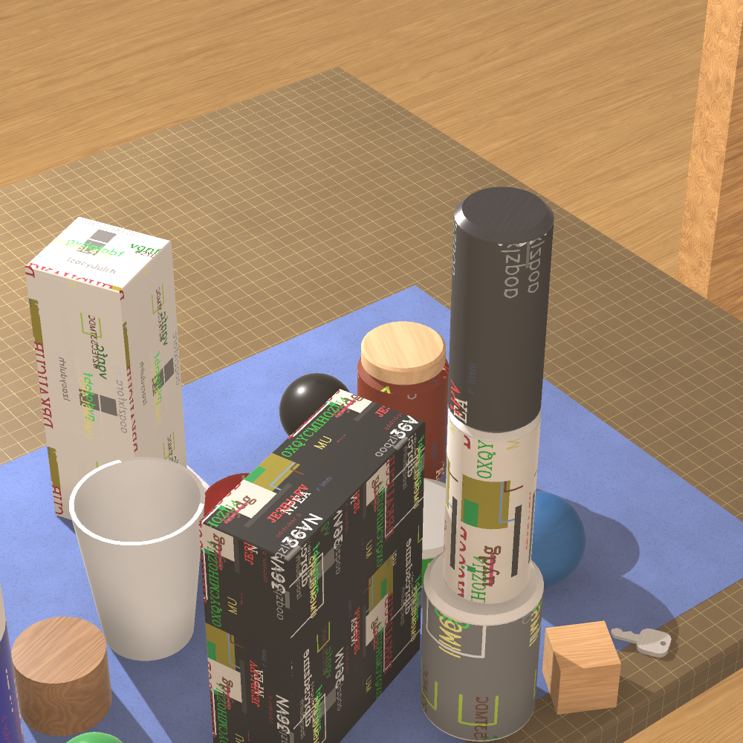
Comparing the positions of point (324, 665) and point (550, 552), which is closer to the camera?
point (324, 665)

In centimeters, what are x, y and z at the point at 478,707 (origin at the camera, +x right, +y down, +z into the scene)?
(6.6, 20.9, 121.6)

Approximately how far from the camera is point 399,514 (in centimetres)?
120.0

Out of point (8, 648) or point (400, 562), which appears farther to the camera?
point (400, 562)

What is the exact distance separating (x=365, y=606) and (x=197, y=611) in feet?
0.577

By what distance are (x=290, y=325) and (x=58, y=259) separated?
34.6cm

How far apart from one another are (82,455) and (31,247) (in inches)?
15.08

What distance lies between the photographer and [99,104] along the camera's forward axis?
3731mm

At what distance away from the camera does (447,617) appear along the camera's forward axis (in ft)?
3.873

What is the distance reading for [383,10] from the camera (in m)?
4.053

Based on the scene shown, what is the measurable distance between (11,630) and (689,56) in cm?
283.7

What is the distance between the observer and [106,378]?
130.8cm

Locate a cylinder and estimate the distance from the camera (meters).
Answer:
(62, 675), 1.219 meters

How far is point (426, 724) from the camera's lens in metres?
1.251

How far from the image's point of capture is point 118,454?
1345 millimetres

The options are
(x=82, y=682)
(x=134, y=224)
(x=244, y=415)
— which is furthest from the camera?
(x=134, y=224)

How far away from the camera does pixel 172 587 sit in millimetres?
1255

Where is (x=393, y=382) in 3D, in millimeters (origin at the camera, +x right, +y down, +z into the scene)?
(15, 8, 1367)
